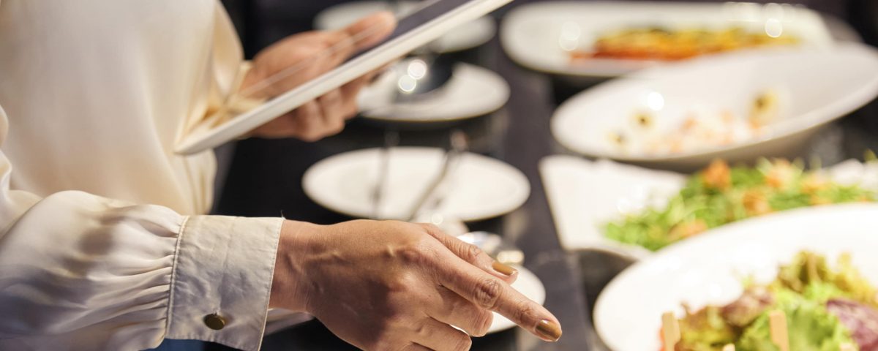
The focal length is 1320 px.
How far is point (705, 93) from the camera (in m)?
1.448
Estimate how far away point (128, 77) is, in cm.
76.7
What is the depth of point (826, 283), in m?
0.876
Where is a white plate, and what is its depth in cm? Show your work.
Pixel: (413, 180)
Endpoints: (302, 180), (528, 188)
Size in the image = sqrt((528 - 302)^2 + (188 - 180)^2) = 226 px
Actual size: about 19.0 cm
Depth = focal length * actual size / size in the image = 1320 * 19.0 / 226 = 111.0 cm
